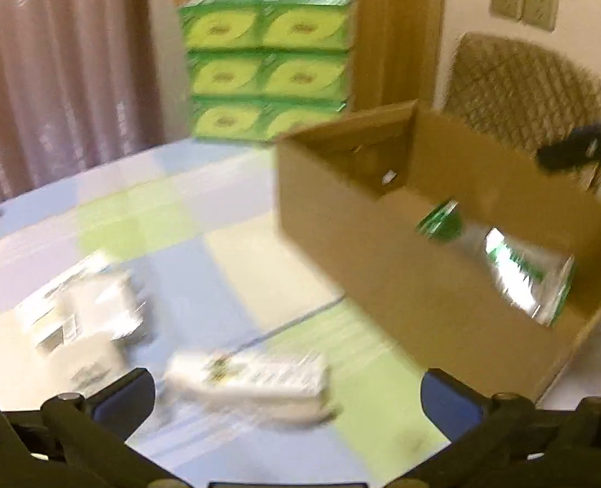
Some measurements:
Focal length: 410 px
In terms of distance from the camera, by what margin does the silver-and-green foil bag near [512, 258] exceed the blurred white packet near [253, 382]?
approx. 8.5 cm
In terms of distance from the camera, by what margin does the point at [60, 49] exceed the point at [324, 27]?
approx. 57.0 cm
In terms of distance from the camera, by what margin does the point at [109, 249] exceed the point at [429, 310]?
approx. 16.8 cm
In terms of distance from the camera, by what margin does the point at [428, 50] exceed the point at [206, 61]?
approx. 32.0 cm
In terms of distance from the camera, by what margin does the point at [583, 82] exceed the checked cloth near [165, 231]?
approx. 12.1 cm
Estimate the distance that separates the checked cloth near [165, 231] and the blurred white packet near [253, 382].
approx. 26.2 cm
